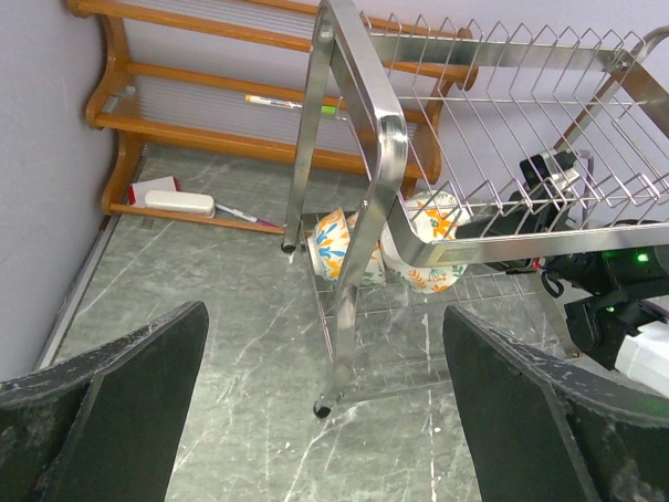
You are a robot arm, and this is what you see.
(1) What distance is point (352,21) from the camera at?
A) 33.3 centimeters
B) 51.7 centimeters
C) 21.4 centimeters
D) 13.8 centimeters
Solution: A
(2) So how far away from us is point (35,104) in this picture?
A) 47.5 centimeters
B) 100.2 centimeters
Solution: A
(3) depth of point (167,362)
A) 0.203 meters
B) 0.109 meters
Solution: B
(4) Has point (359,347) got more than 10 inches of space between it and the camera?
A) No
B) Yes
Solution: B
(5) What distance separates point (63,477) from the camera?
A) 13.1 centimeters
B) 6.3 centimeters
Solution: B
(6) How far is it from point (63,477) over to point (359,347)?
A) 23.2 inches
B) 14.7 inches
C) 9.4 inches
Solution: A
